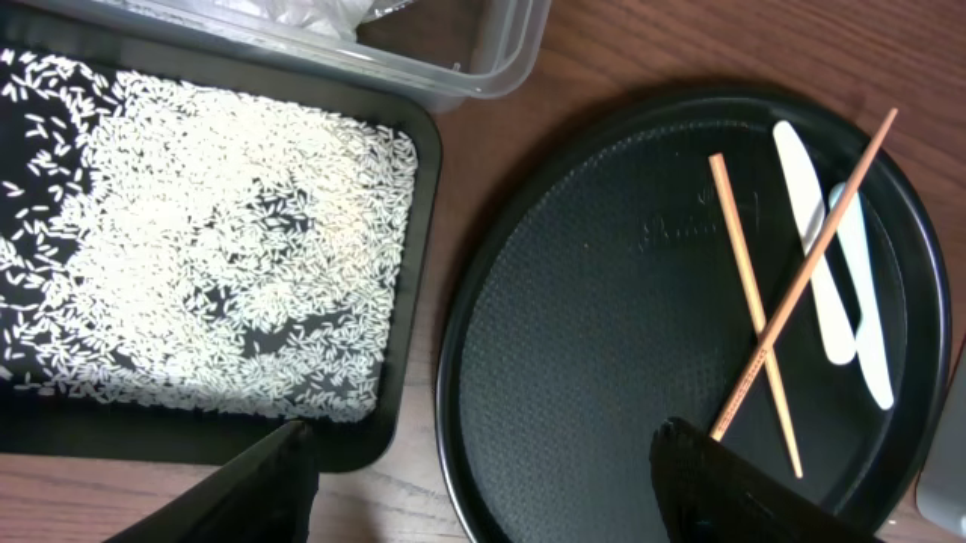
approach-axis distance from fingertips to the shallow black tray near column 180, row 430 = 0.12 m.
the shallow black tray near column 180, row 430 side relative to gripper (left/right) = Left.
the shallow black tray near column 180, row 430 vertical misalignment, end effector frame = Down: 0.11 m.
